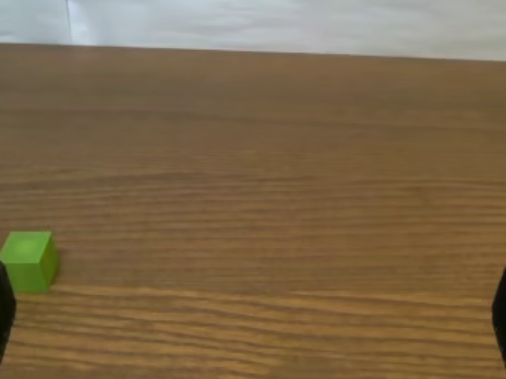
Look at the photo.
How far does the hand need to go straight ahead to be even with the green cube seen at (29,259)? Roughly is fine. Reply in plain English.
Answer: In the pointing direction, the distance still to close between the jaws and the green cube seen at (29,259) is 15 cm.
Compute the lateral displacement of the green cube seen at (29,259) from the center of the fingertips. Roughly is fine. Reply in plain English.
Answer: I need to move sideways to line up with the green cube seen at (29,259), and the move is 14 cm to the left.
